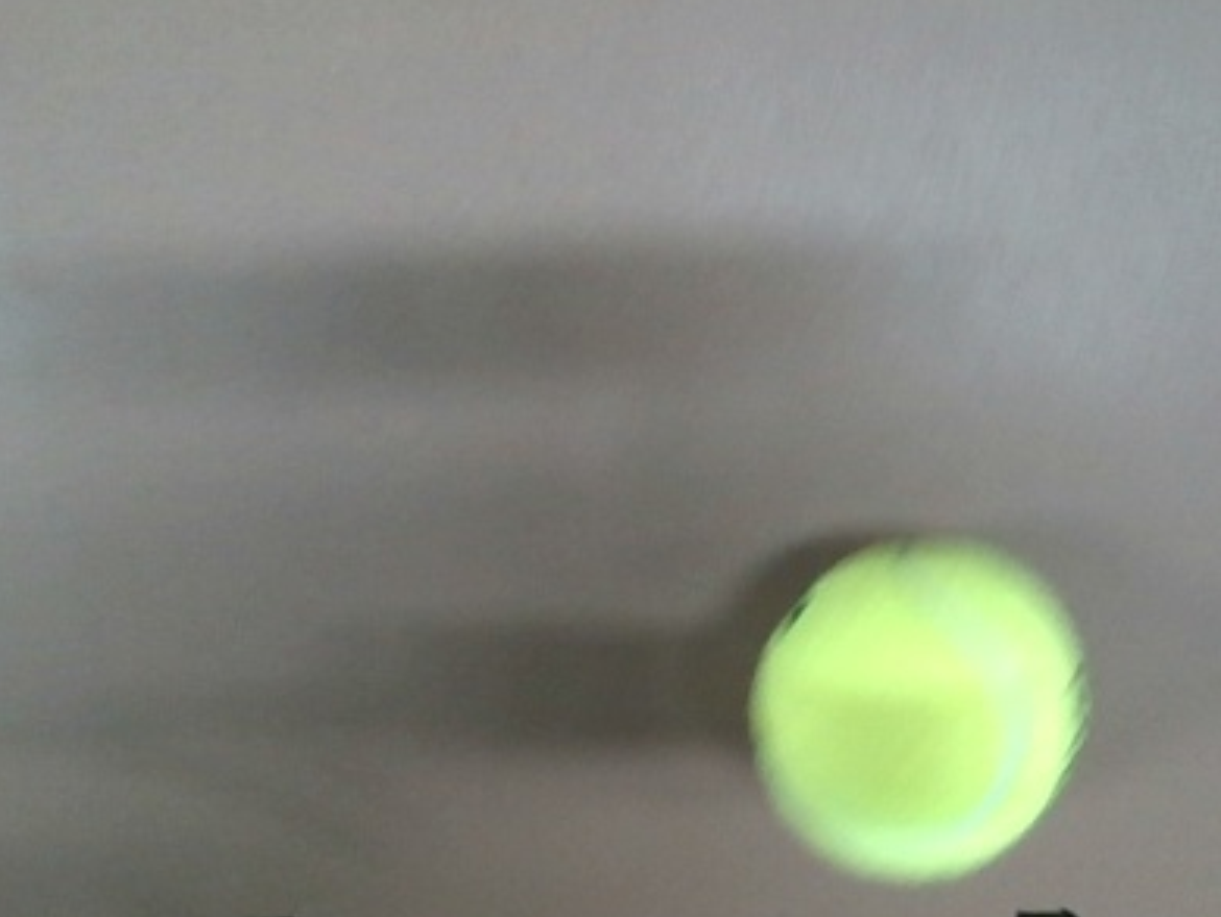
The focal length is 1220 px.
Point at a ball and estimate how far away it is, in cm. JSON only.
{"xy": [922, 708], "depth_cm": 23.1}
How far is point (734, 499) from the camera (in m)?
0.284
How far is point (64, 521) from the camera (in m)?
0.290
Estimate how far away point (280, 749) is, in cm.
29.9
